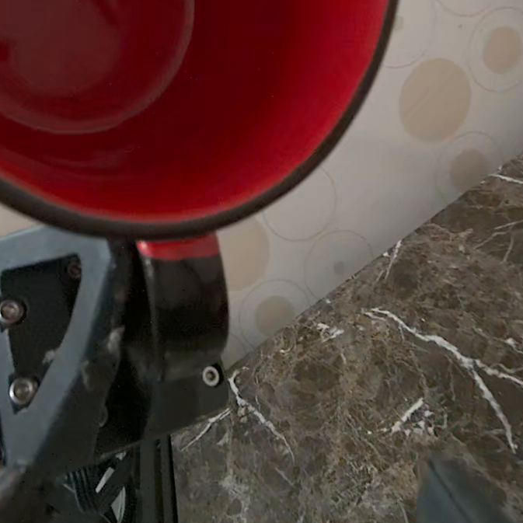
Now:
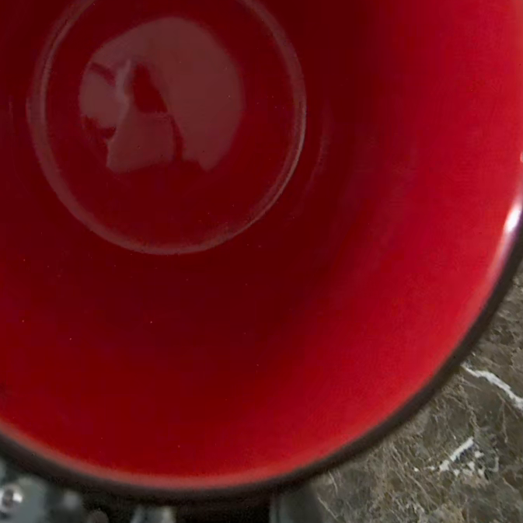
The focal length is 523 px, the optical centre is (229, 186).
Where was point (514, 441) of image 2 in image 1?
[461, 398]
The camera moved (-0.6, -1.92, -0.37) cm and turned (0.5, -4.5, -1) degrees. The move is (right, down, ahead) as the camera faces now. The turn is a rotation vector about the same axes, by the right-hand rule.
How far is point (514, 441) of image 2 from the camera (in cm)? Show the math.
In image 1: (461, 398)
Lens distortion: small, but non-square pixels can throw off triangulation
Depth ≈ 42.3 cm
